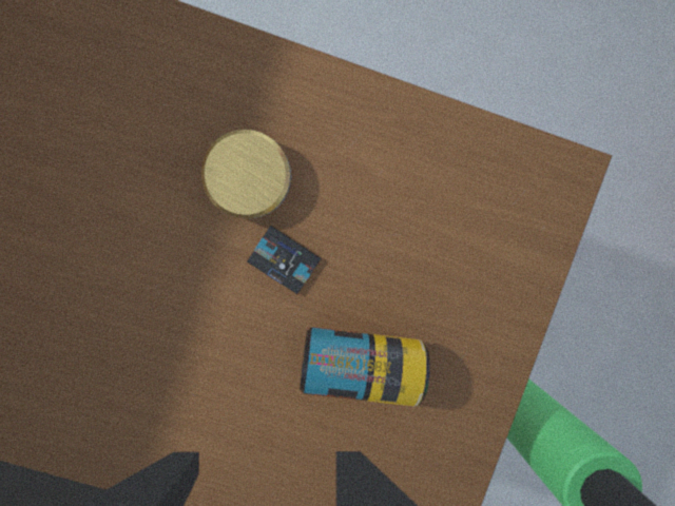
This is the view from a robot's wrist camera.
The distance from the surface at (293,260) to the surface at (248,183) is 9 cm.
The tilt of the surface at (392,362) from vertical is 59 deg.
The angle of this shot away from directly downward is 6 deg.
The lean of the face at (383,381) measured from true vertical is 88 deg.
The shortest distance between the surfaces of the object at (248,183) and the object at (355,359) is 12 cm.
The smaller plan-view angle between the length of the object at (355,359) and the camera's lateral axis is 8 deg.
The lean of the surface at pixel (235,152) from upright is 90 deg.
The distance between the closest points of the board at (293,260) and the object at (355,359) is 4 cm.
